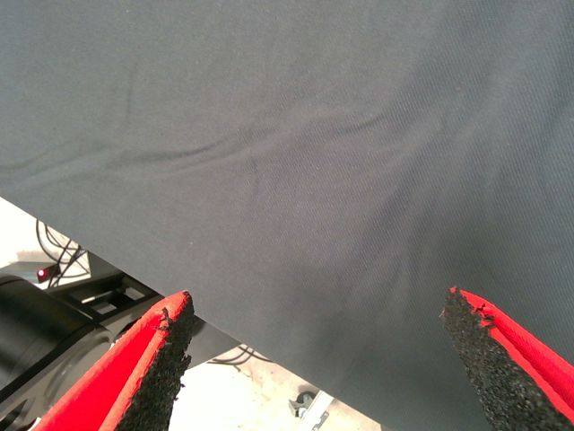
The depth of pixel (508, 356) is 0.070 m.
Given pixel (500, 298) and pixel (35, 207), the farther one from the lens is pixel (35, 207).
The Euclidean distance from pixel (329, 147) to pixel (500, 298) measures 0.105 m.
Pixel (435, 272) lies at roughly 0.162 m from the camera.
